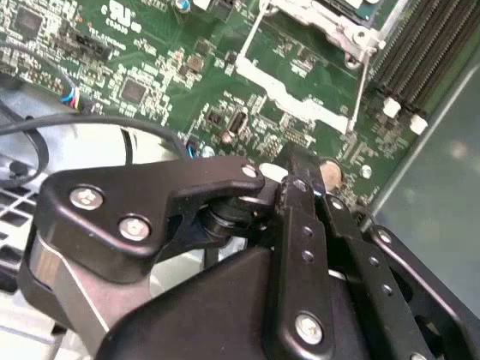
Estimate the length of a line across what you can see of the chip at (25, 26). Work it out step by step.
True size ≈ 1.3 cm
Edges: (23, 35), (31, 11)
Size in pixels = √((31 − 23)² + (35 − 11)²) = 25 px
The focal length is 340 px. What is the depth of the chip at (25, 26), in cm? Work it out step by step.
Depth = focal length × true size ÷ size in pixels = 340 × 1.3 ÷ 25 = 17.7 cm
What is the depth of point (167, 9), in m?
0.177
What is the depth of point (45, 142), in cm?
18.5
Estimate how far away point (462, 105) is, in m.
0.195
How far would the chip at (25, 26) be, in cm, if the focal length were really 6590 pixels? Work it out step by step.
Depth = focal length × true size ÷ size in pixels = 6590 × 1.3 ÷ 25 = 342.7 cm
